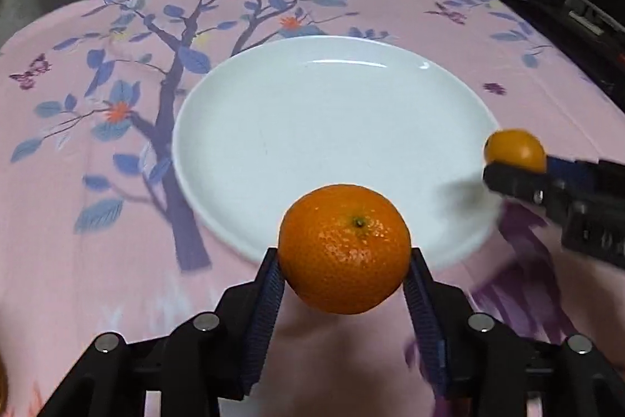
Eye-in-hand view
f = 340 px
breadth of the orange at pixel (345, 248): 4 centimeters
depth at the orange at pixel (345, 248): 10 centimeters
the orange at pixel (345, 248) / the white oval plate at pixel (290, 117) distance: 20 centimeters
